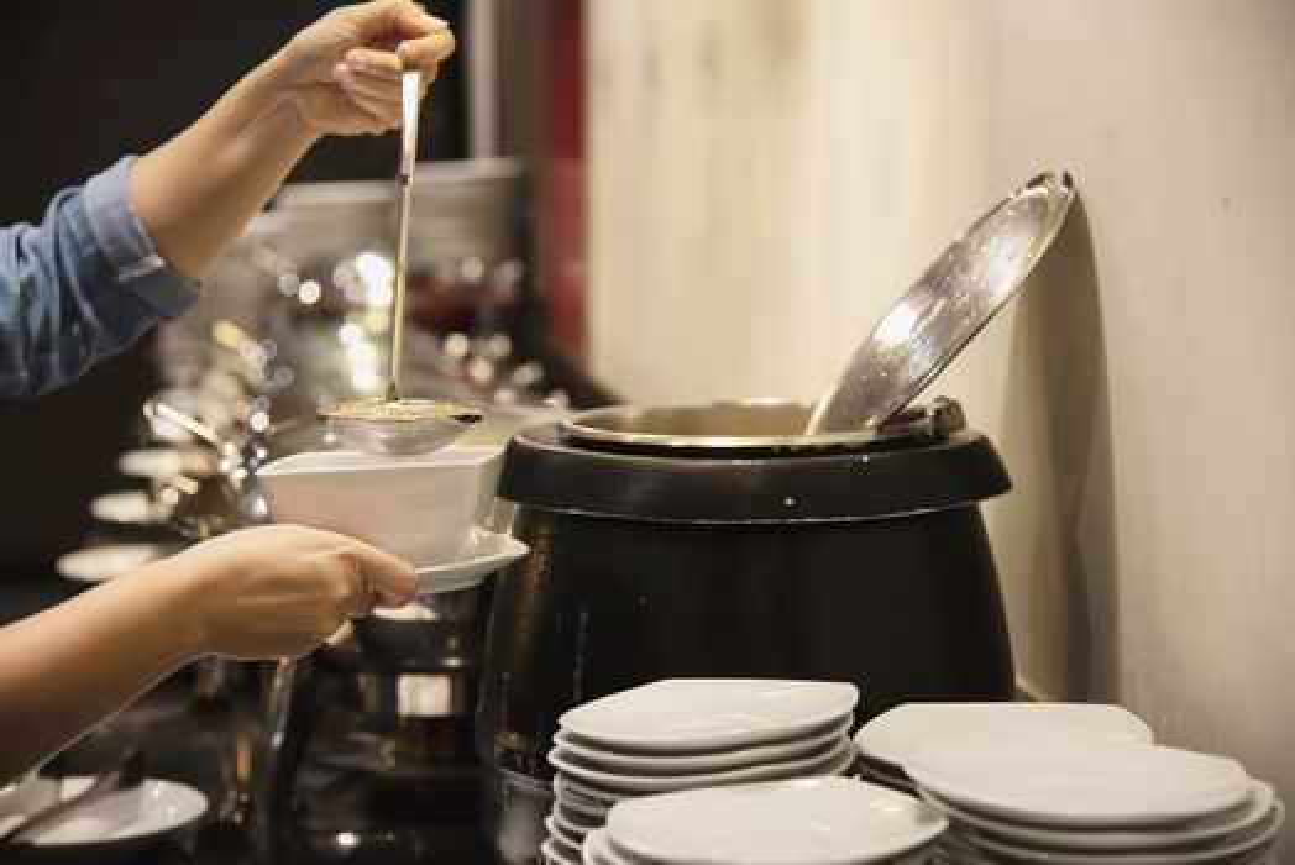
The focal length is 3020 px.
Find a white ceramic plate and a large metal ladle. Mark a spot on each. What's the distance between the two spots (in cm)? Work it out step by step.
White ceramic plate: at (1076, 777), depth ≈ 144.7 cm
Large metal ladle: at (394, 411), depth ≈ 166.4 cm
Difference across the image ≈ 38.7 cm
Depth difference = 166.4 - 144.7 = 21.7 cm
Total distance = √(difference across the image² + depth difference²) = √(38.7² + 21.7²) = 44.4 cm
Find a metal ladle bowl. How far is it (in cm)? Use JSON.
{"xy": [399, 423], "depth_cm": 164.5}
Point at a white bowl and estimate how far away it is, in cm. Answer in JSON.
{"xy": [389, 497], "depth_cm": 161.3}
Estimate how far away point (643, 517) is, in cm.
167.4
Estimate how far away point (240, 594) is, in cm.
157.4
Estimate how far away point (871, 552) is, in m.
1.674
